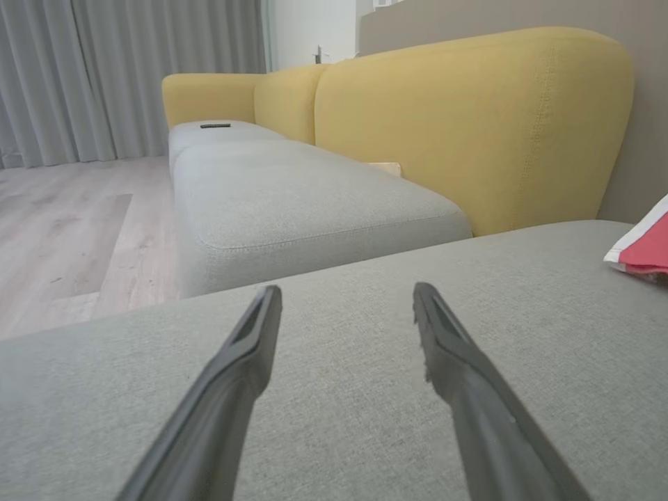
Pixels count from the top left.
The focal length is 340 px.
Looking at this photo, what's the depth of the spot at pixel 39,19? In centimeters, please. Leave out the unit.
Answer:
265.9
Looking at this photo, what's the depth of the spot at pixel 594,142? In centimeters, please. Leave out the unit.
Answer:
66.2
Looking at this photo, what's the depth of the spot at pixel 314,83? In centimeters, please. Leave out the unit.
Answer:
157.4
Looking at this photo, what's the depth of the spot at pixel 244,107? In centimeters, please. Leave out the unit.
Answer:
262.4
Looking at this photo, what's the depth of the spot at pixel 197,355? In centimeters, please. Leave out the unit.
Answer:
23.9
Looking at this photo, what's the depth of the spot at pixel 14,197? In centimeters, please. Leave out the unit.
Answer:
205.3
